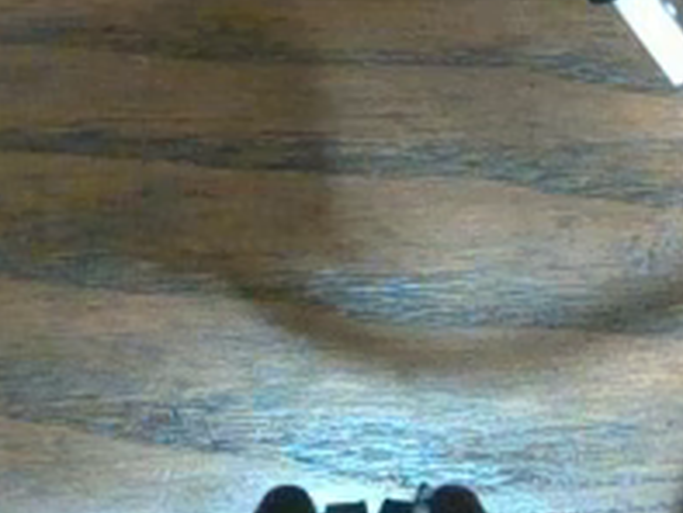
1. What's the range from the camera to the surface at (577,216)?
about 0.13 m
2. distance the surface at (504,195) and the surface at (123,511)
about 0.05 m
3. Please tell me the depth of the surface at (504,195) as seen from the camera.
about 0.13 m
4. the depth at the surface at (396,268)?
about 0.13 m
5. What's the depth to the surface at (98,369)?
about 0.12 m
